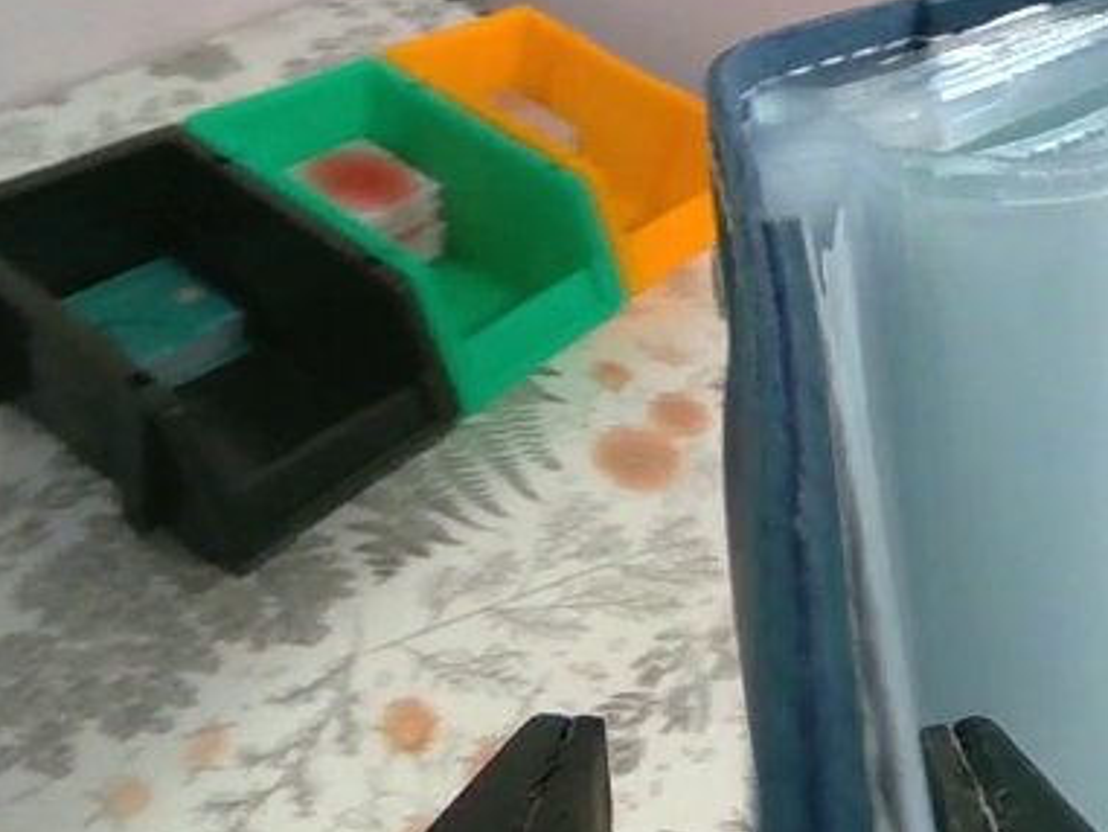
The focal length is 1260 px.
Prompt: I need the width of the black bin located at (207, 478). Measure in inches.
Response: 5.0 inches

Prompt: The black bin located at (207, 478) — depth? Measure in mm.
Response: 438 millimeters

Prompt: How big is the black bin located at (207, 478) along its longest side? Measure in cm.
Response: 18.6 centimeters

